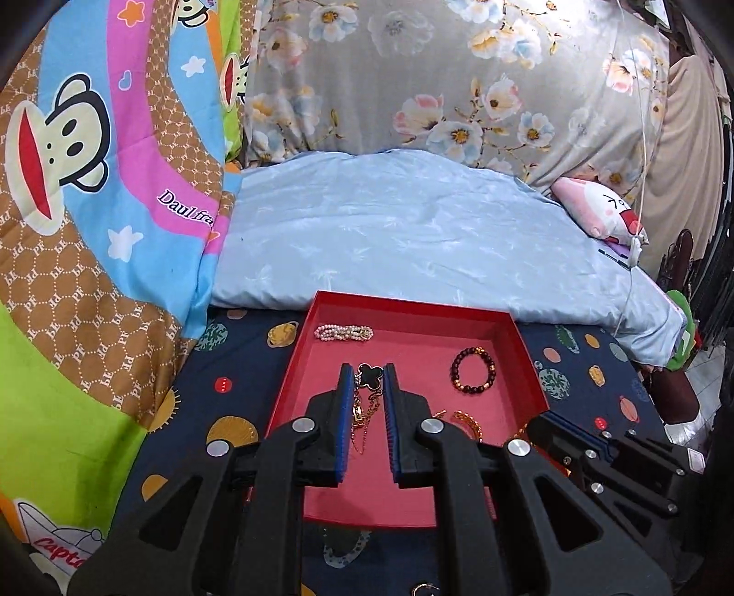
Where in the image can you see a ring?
(425, 589)

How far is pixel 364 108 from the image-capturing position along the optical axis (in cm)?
84.3

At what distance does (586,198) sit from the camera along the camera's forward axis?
0.764 meters

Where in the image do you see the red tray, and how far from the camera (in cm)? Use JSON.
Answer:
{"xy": [428, 355], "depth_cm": 32.1}

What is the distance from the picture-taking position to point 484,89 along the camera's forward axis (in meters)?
0.741

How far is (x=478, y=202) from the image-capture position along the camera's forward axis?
2.443 feet

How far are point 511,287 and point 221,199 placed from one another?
547mm

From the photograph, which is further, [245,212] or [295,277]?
[245,212]

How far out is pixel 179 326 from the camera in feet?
0.852

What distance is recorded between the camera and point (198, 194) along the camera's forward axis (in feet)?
1.356

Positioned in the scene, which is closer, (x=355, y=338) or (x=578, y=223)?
(x=355, y=338)

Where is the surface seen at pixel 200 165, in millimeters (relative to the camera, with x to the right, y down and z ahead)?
(-330, -263, 442)

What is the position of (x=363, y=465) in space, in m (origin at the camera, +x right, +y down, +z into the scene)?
(-0.004, 0.143, 0.210)

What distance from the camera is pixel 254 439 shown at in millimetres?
217

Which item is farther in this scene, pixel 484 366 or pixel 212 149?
pixel 212 149

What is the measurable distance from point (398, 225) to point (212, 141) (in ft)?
1.482

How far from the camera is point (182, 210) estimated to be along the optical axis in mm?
375

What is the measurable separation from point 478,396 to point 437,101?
0.971 m

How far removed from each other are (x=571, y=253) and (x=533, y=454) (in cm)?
72.3
